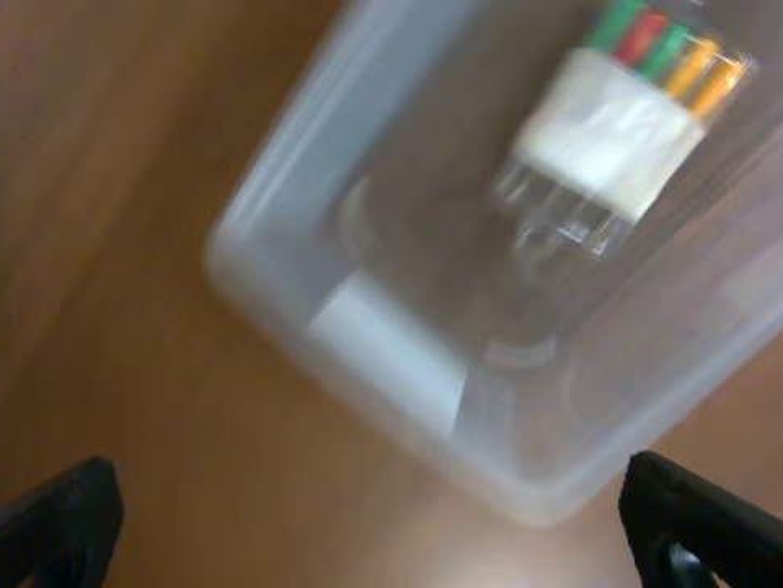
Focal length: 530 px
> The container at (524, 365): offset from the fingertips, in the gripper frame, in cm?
right 8.9, then down 10.4, then forward 19.5
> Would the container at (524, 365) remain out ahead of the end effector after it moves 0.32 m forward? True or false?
false
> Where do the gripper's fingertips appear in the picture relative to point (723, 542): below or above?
above
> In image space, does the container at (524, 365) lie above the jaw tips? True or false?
true
